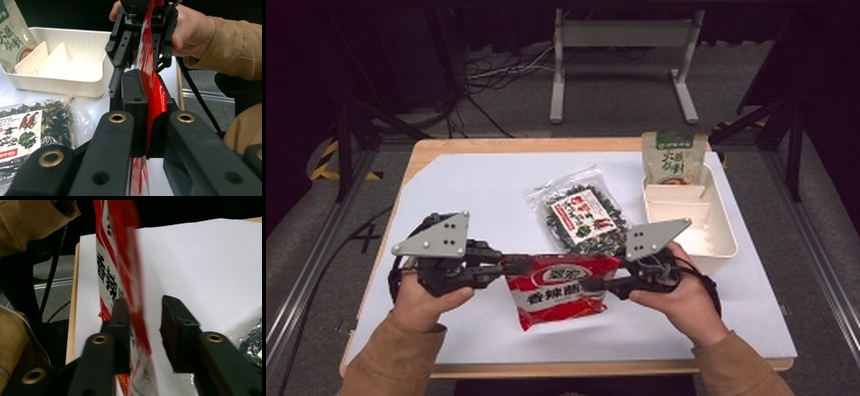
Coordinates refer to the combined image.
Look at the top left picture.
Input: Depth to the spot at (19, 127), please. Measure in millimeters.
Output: About 336 millimeters
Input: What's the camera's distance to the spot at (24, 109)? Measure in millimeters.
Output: About 374 millimeters
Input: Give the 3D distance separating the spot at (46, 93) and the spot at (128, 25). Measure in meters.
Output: About 0.278 meters
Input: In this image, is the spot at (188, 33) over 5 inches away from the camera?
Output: Yes
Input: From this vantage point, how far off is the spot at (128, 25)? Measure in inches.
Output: About 9.6 inches
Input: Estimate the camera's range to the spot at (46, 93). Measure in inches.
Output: About 17.2 inches
